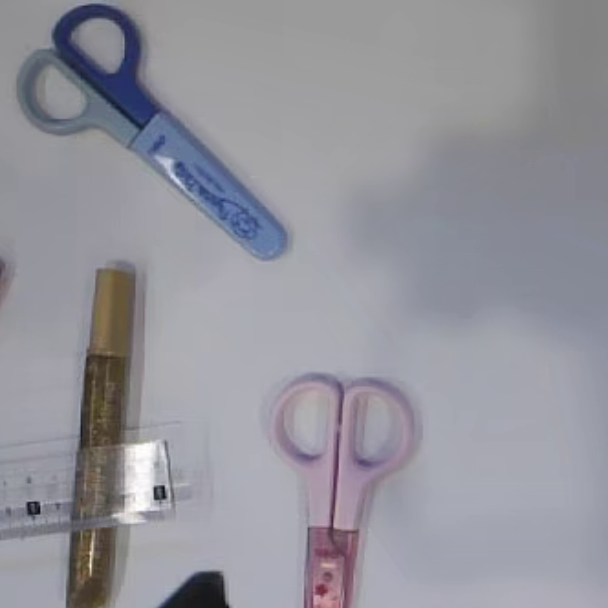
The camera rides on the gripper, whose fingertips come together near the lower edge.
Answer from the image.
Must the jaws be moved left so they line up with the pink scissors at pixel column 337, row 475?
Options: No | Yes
Yes
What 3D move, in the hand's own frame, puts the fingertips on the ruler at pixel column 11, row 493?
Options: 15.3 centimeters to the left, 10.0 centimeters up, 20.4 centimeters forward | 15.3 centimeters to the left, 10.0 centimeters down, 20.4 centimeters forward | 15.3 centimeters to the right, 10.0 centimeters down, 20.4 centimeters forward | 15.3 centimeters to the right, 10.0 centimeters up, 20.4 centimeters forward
15.3 centimeters to the left, 10.0 centimeters down, 20.4 centimeters forward
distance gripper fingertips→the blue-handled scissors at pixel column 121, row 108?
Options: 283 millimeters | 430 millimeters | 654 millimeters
283 millimeters
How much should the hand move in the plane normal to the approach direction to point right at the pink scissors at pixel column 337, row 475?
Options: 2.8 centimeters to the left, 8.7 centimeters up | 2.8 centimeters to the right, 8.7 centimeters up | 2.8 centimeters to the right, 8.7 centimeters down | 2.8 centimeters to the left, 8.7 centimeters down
2.8 centimeters to the left, 8.7 centimeters down
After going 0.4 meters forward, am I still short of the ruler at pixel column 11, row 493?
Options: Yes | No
No
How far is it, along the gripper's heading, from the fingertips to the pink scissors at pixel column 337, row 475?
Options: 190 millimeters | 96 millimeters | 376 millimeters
190 millimeters
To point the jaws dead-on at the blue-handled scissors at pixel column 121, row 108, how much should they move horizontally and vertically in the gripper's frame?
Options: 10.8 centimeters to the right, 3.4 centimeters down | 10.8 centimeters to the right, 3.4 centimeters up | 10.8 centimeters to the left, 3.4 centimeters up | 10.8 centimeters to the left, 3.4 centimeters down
10.8 centimeters to the left, 3.4 centimeters up
